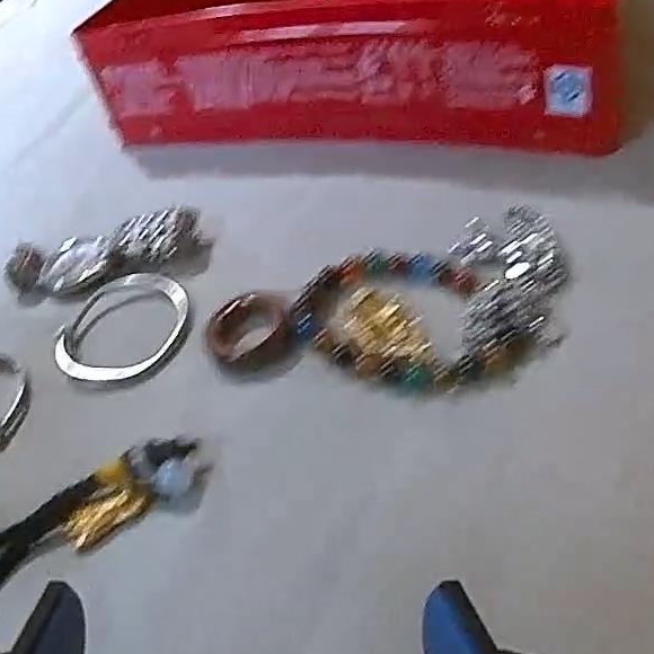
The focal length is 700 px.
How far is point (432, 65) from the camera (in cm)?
23.5
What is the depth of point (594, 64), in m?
0.206
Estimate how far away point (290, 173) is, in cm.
27.6
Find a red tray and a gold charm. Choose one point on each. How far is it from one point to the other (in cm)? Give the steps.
Red tray: pixel (460, 16), depth ≈ 21.3 cm
Gold charm: pixel (378, 320), depth ≈ 20.7 cm
Difference across the image ≈ 12.3 cm
Depth difference = 21.3 - 20.7 = 0.6 cm
Distance = √(difference across the image² + depth difference²) = √(12.3² + 0.6²) = 12.3 cm
